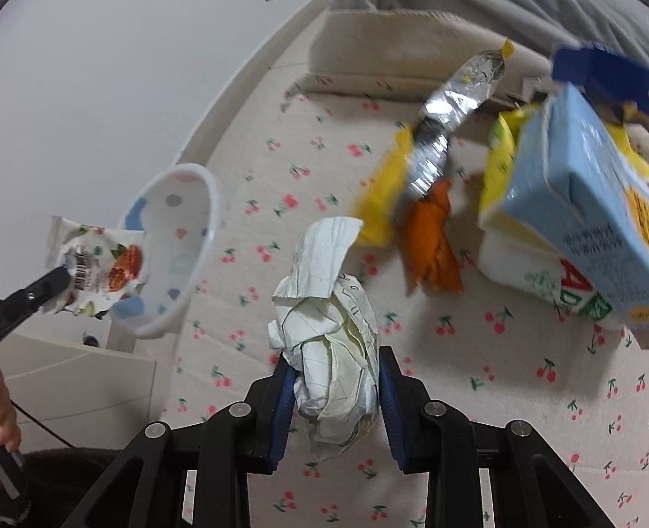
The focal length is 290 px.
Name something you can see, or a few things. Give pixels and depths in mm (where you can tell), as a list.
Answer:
- light blue carton [594,215]
- crumpled white paper ball [327,327]: 101 mm
- orange wrapper [434,243]: 143 mm
- cherry-print cloth [289,177]: 206 mm
- bin [205,233]
- foil wrapper [453,111]: 120 mm

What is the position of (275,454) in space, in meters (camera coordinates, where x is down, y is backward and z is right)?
(0.051, -0.065, -0.014)

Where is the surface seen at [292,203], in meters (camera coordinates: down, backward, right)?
(-0.042, -0.197, -0.022)

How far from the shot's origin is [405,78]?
17.0 cm

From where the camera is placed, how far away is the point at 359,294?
0.117 meters

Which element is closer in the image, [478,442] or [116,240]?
[478,442]

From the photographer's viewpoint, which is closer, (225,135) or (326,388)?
(326,388)

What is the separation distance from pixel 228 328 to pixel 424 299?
0.124 meters

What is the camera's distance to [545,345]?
0.119 meters

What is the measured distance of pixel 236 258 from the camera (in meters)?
0.196

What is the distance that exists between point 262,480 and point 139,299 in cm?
26.1

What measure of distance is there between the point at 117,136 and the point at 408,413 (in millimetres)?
748

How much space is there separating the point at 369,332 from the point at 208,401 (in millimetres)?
130

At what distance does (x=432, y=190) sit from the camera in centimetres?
15.1

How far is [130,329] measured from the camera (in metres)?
0.221

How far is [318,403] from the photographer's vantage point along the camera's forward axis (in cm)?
8.7

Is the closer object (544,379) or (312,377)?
(312,377)

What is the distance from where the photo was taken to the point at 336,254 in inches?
4.15
